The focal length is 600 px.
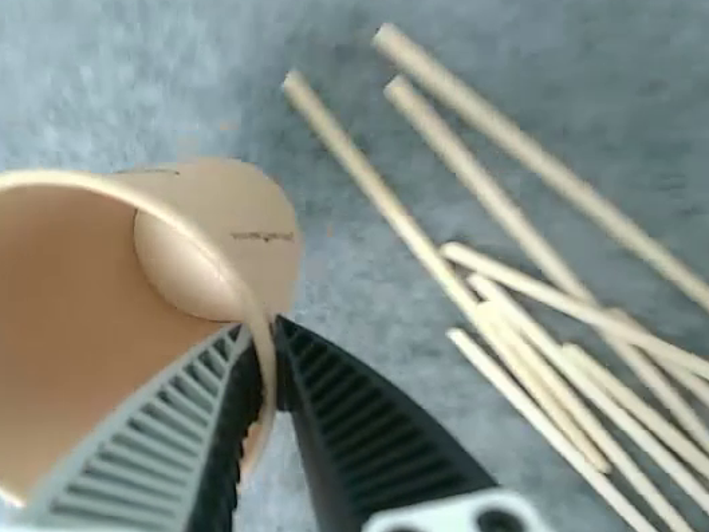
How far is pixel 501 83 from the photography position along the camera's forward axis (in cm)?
22.0

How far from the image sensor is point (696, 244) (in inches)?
8.87

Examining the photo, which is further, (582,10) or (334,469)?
(582,10)

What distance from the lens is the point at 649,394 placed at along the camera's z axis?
9.11 inches

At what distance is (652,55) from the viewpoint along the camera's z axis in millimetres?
217

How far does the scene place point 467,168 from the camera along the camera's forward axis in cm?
22.3

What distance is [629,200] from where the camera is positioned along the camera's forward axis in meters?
0.22

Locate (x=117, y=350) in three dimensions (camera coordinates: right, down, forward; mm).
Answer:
(-73, 26, 184)

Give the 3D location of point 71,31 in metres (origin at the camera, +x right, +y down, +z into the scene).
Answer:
(-0.105, -0.088, 0.221)

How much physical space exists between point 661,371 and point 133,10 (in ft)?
0.77

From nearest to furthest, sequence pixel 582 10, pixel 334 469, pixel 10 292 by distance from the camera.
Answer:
pixel 334 469 < pixel 10 292 < pixel 582 10

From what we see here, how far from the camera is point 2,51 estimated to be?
0.734 ft

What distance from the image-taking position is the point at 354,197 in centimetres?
22.8

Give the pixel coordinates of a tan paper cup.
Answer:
(60, 300)

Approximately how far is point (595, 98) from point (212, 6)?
0.14 metres

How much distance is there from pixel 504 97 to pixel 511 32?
0.072 feet

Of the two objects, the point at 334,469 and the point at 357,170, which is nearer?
the point at 334,469

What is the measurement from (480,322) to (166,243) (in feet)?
0.39
